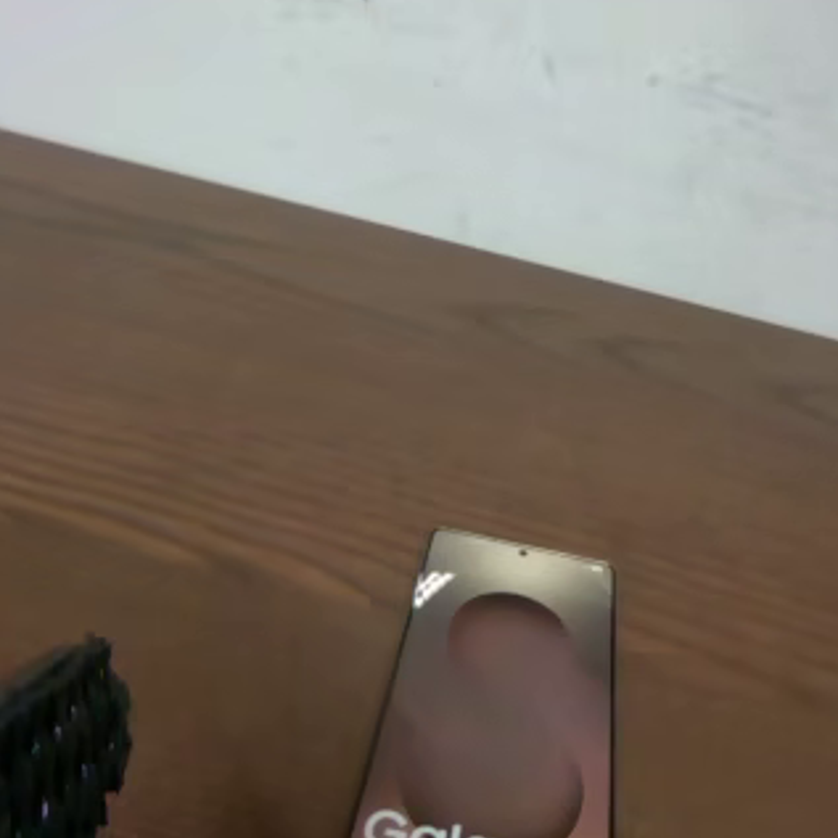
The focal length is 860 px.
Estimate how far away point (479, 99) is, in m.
0.558
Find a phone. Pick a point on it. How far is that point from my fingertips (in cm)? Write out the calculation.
Where the fingertips would meet: at (516, 699), depth ≈ 9.5 cm
Phone: at (485, 799), depth ≈ 25.3 cm
Ahead = object depth - fingertip depth = 25.3 - 9.5 = 15.8 cm
Right of the fingertips ≈ -1.1 cm
Down from the fingertips ≈ 8.6 cm
Distance = sqrt(ahead^2 + right^2 + down^2) = sqrt(15.8^2 + (-1.1)^2 + 8.6^2) = 18.0 cm
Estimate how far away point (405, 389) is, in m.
0.441
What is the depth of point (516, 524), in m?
0.374
